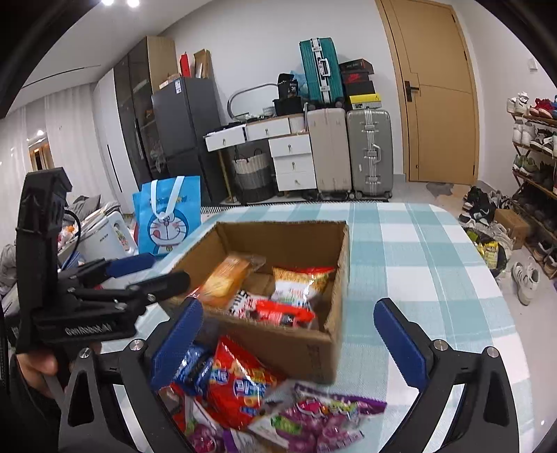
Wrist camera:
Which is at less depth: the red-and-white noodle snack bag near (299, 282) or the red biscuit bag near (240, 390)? Should be the red biscuit bag.
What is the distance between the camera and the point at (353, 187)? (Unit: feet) Around 6.5 feet.
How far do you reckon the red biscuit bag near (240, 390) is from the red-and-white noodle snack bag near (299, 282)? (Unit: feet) Looks like 0.5 feet.
